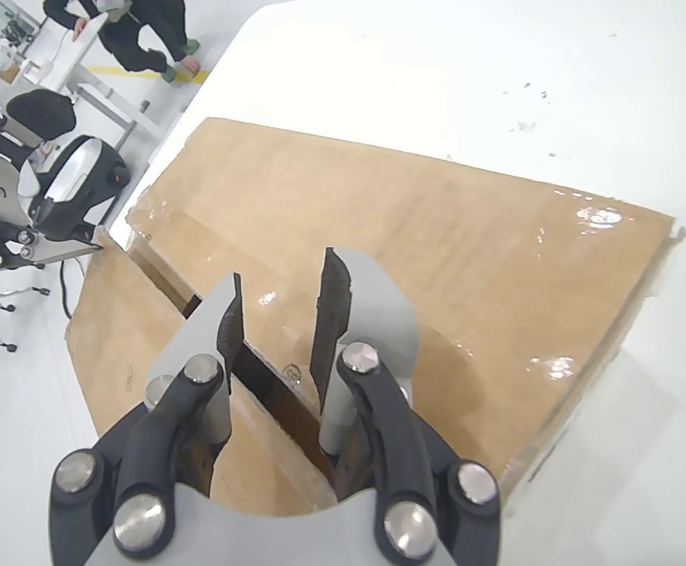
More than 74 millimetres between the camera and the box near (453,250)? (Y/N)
Y.
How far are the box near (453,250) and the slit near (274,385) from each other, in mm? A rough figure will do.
91
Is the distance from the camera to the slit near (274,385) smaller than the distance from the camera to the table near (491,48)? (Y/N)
Y.
